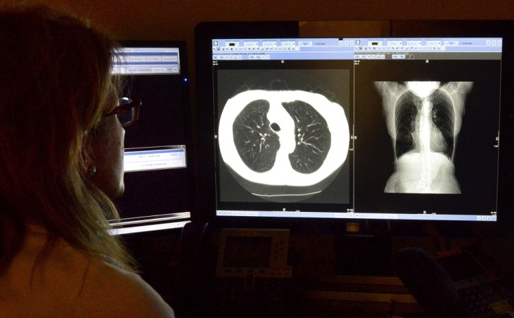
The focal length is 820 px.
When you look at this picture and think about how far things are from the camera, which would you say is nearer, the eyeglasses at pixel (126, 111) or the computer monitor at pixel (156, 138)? the eyeglasses
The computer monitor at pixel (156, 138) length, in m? 0.38 meters
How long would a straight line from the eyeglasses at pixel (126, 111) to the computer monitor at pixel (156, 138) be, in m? 0.32 meters
